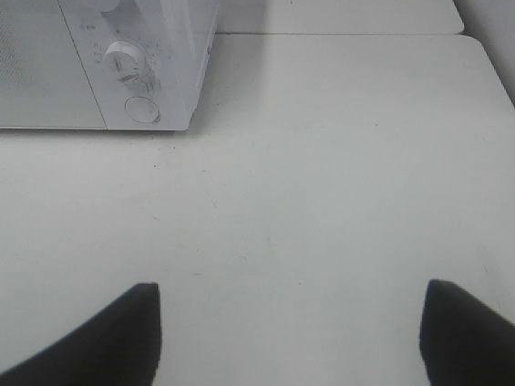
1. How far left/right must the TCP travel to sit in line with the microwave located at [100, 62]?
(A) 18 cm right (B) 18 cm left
B
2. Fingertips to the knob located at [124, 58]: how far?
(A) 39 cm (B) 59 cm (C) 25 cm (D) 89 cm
A
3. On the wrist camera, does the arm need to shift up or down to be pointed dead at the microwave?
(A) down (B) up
B
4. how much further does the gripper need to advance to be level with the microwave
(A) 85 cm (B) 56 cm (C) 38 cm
C
